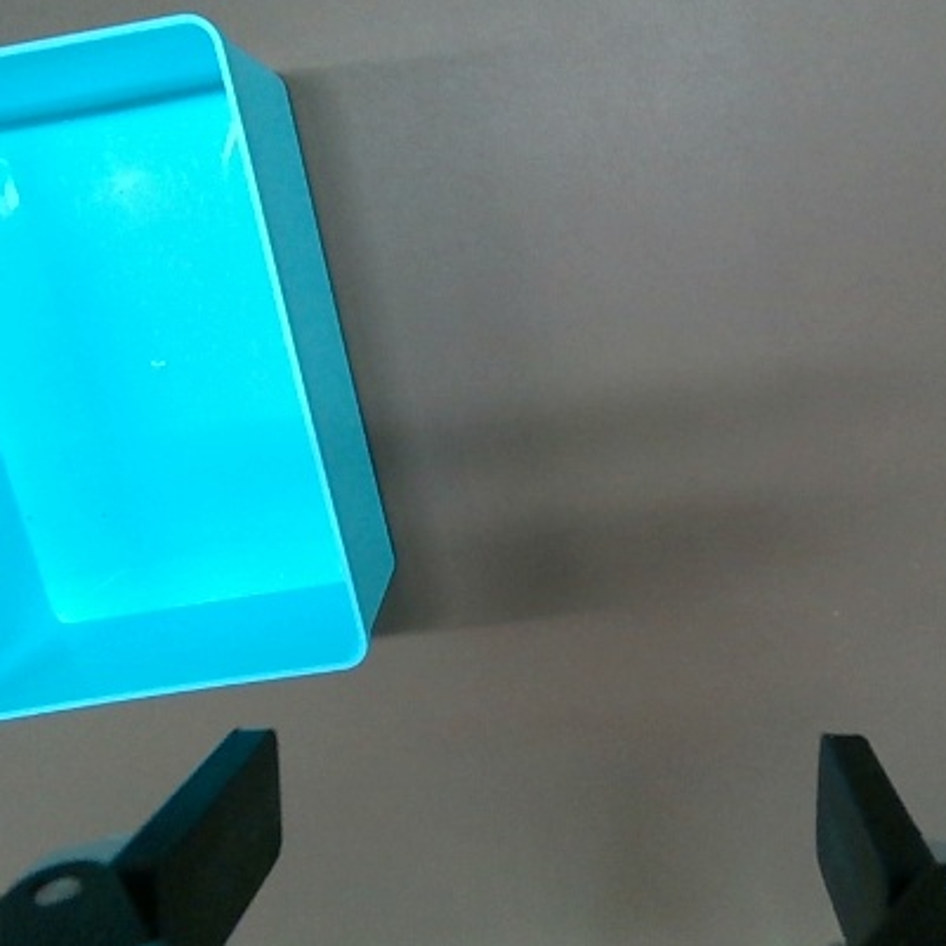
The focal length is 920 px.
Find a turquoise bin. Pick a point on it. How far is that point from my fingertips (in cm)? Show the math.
Where the fingertips would meet: pixel (553, 754), depth ≈ 16.4 cm
Turquoise bin: pixel (114, 494), depth ≈ 55.2 cm
Ahead = object depth − fingertip depth = 55.2 − 16.4 = 38.8 cm
Right of the fingertips ≈ -29.1 cm
Down from the fingertips ≈ -1.0 cm
Total distance = √(ahead² + right² + down²) = √(38.8² + (-29.1)² + (-1.0)²) = 48.5 cm
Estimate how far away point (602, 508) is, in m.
0.554
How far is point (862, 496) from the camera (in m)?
0.551
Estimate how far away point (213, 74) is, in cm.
48.3
